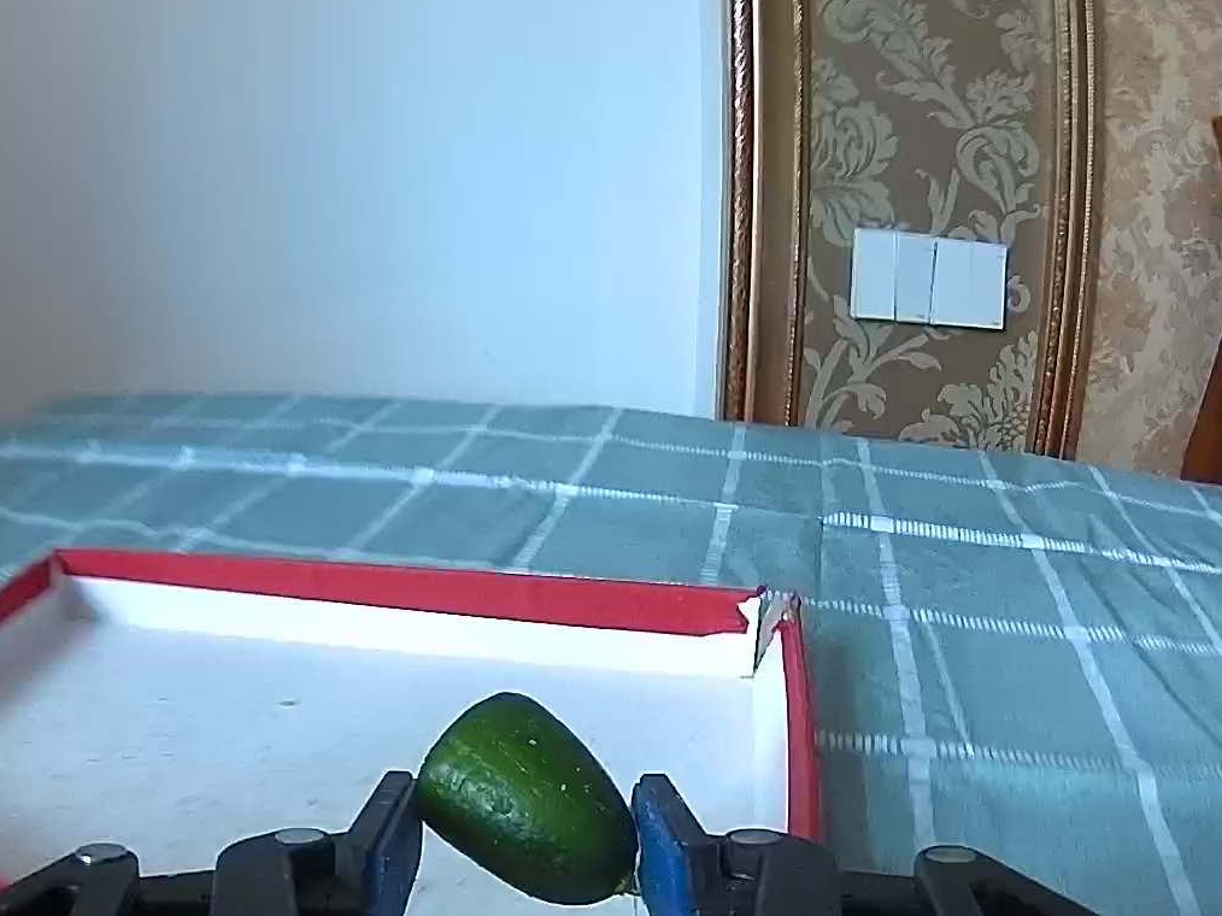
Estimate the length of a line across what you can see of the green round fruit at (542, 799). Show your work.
Actual size ≈ 2.3 cm
Edge pixels: (487, 869), (585, 748)
Size in pixels = √((585 - 487)² + (869 - 748)²) = 156 px
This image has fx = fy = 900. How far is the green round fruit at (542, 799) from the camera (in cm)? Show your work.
Depth = focal length × actual size / size in pixels = 900 × 2.3 / 156 = 13.3 cm
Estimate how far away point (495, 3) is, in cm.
76.7
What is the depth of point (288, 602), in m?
0.36
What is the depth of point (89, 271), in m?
0.89
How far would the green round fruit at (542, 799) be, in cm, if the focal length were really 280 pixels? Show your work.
Depth = focal length × actual size / size in pixels = 280 × 2.3 / 156 = 4.1 cm
